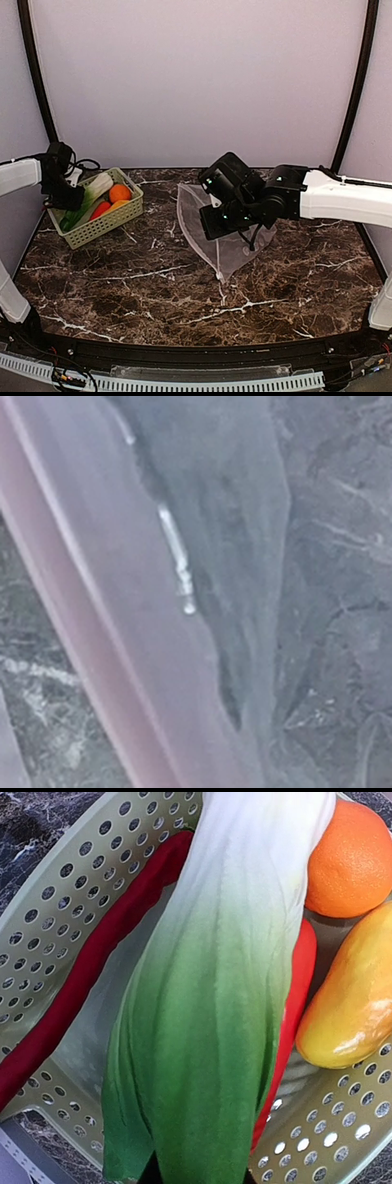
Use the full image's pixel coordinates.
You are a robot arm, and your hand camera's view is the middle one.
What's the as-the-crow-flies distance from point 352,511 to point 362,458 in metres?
approx. 0.027 meters
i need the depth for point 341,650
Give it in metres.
approx. 0.271 meters
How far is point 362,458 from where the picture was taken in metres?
approx. 0.289 meters
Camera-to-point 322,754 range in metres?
approx. 0.262 meters
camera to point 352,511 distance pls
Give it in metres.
approx. 0.284 meters
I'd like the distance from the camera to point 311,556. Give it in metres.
approx. 0.280 meters
